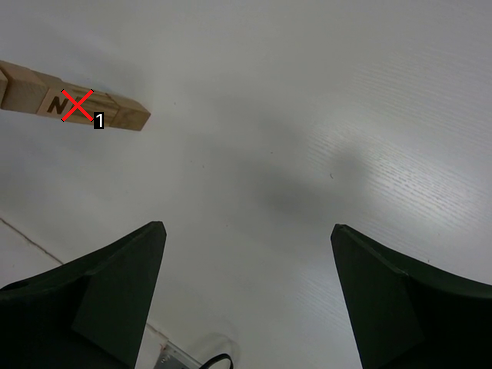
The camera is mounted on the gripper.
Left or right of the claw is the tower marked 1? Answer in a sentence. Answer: For the tower marked 1, it's left.
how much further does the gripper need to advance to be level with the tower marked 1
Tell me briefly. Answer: 181 mm more.
